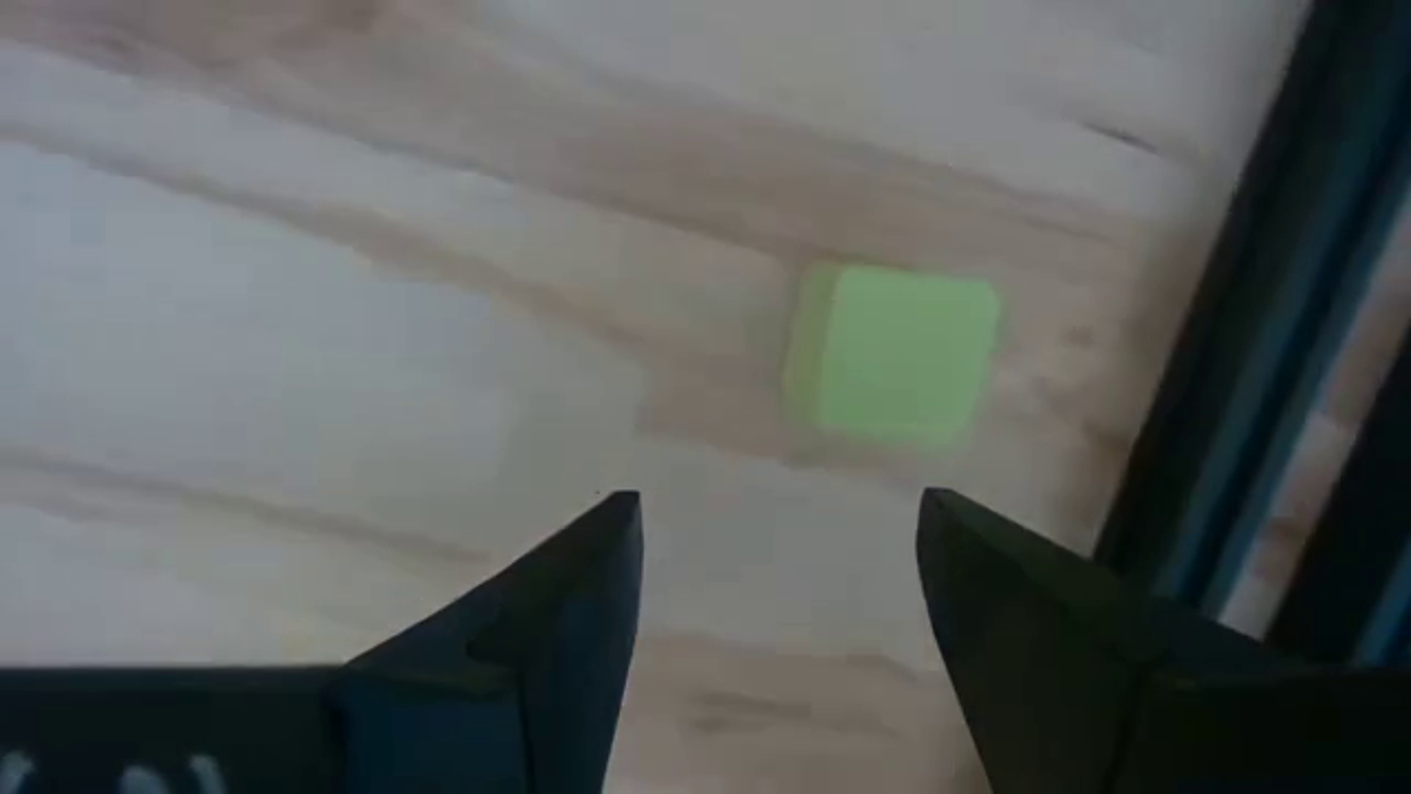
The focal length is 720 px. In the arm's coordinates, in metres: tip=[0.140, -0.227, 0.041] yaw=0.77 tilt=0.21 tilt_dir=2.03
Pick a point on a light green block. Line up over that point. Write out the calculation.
Light green block: pixel (894, 327)
Going straight down, the gripper lands at: (746, 454)
Gap right in the image ≈ 0.022 m
Gap up in the image ≈ 0.029 m
Image right, in the arm's axes = (cos(yaw), sin(yaw)) = (cos(0.77), sin(0.77)) = (0.718, 0.696)
Image up, in the arm's axes = (-sin(yaw), cos(yaw)) = (-0.696, 0.718)
Move = gap right × image right + gap up × image up = 0.022 × (0.718, 0.696) + 0.029 × (-0.696, 0.718) = (-0.004, 0.036) m
New position = tip + move = (0.140, -0.227) + (-0.004, 0.036) = (0.136, -0.191) m
Distance to move = √((-0.004)² + 0.036²) = 0.036 m
Already lined up (within 0.02 m)? 0.036 ≥ 0.02, so no
